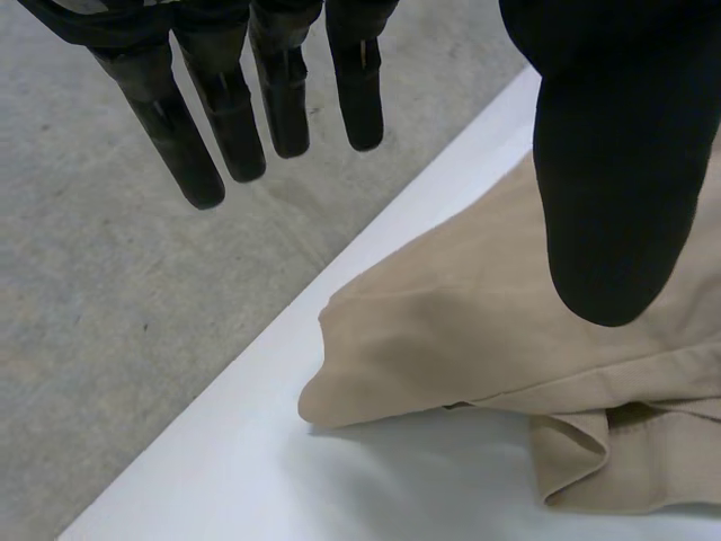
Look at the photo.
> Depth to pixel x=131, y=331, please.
around 0.486 m
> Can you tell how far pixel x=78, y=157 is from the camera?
around 0.464 m
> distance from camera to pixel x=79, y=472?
around 0.460 m
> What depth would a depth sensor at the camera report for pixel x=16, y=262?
around 0.437 m
